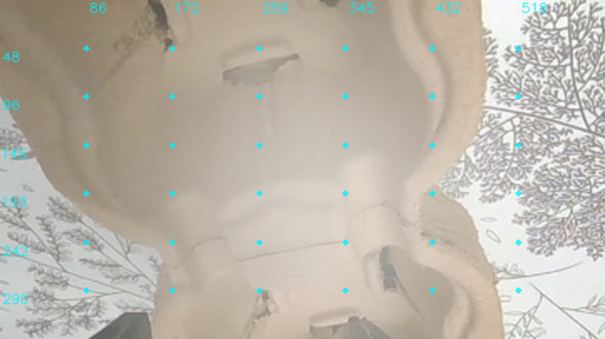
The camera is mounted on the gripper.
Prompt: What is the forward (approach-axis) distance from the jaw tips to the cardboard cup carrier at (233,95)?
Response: Ignoring sideways offset, the cardboard cup carrier at (233,95) is ahead of the fingertips along the gripper's pointing direction by 6.9 cm.

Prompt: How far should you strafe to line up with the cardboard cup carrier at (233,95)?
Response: Relative to the jaws, the side-to-side position of the cardboard cup carrier at (233,95) is 0.5 cm left.

